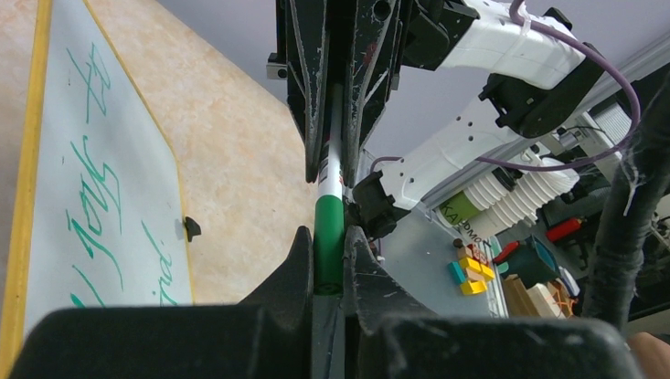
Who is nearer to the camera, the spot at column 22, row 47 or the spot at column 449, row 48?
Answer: That's the spot at column 449, row 48.
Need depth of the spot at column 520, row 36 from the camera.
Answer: Looks like 36.4 centimeters.
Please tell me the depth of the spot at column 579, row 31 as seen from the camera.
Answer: Estimated at 74.4 centimeters.
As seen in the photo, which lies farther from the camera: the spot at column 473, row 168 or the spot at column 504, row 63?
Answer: Looks like the spot at column 473, row 168.
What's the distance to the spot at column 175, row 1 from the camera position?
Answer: About 77.7 centimeters.
